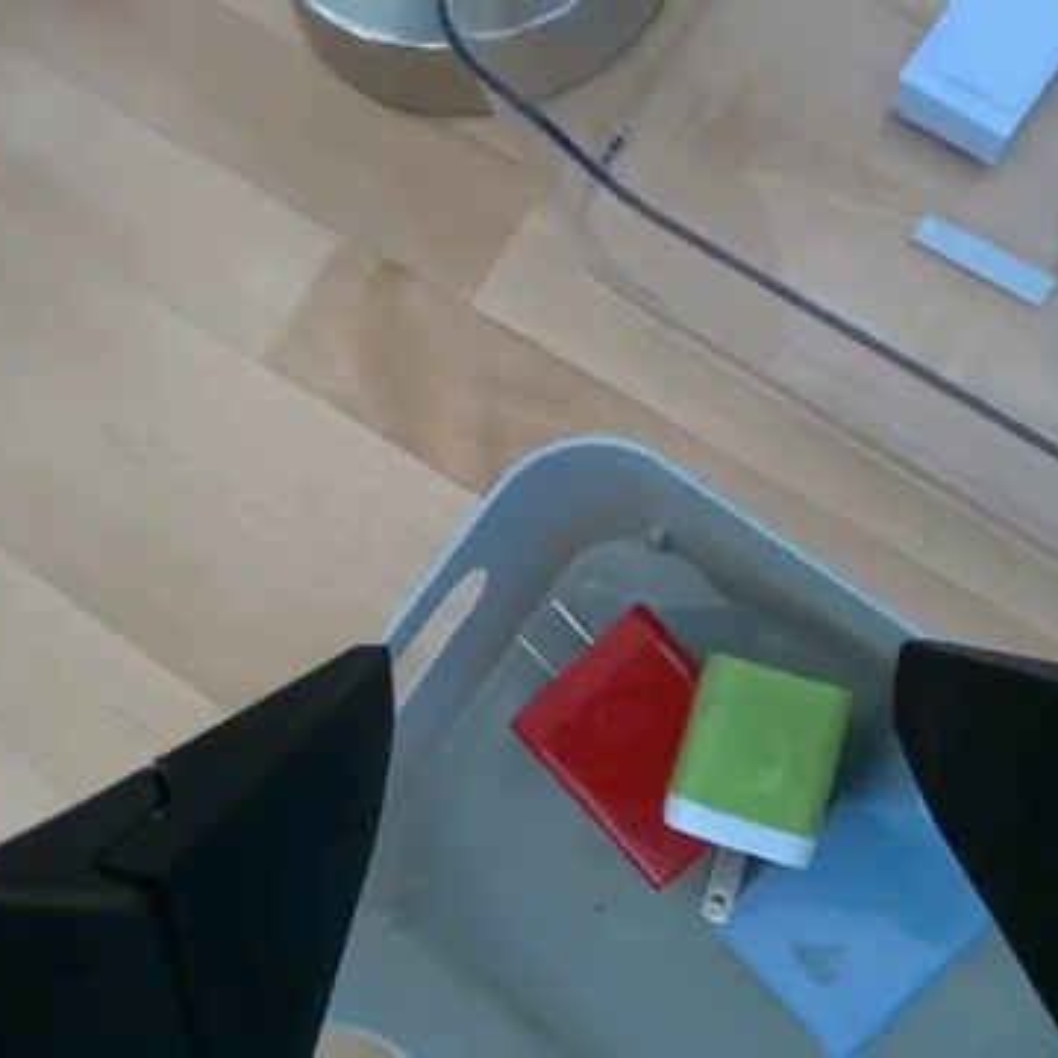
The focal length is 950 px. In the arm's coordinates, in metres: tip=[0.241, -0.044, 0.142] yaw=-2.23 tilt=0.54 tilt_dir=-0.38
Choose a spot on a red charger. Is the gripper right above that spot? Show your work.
Red charger: at (601, 724)
Going straight down, the gripper lands at: (692, 684)
Gap right in the picture ≈ -0.023 m
Gap up in the picture ≈ -0.011 m
Picture right, in the arm's axes = (cos(yaw), sin(yaw)) = (cos(-2.23), sin(-2.23)) = (-0.612, -0.790)
Picture up, in the arm's axes = (-sin(yaw), cos(yaw)) = (0.790, -0.612)
Move = gap right × picture right + gap up × picture up = -0.023 × (-0.612, -0.790) + (-0.011) × (0.790, -0.612) = (0.005, 0.025) m
Target = tip + move = (0.241, -0.044) + (0.005, 0.025) = (0.246, -0.019) m
Distance to move = √(0.005² + 0.025²) = 0.025 m
Lined up (within 0.02 m)? 0.025 ≥ 0.02, so no
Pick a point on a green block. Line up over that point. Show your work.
Green block: at (756, 765)
Going straight down, the gripper lands at: (692, 684)
Gap right in the picture ≈ 0.013 m
Gap up in the picture ≈ -0.017 m
Picture right, in the arm's axes = (cos(yaw), sin(yaw)) = (cos(-2.23), sin(-2.23)) = (-0.612, -0.790)
Picture up, in the arm's axes = (-sin(yaw), cos(yaw)) = (0.790, -0.612)
Move = gap right × picture right + gap up × picture up = 0.013 × (-0.612, -0.790) + (-0.017) × (0.790, -0.612) = (-0.021, 0.000) m
Target = tip + move = (0.241, -0.044) + (-0.021, 0.000) = (0.220, -0.044) m
Distance to move = √((-0.021)² + 0.000²) = 0.021 m
Lined up to begin with (within 0.02 m)? 0.021 ≥ 0.02, so no
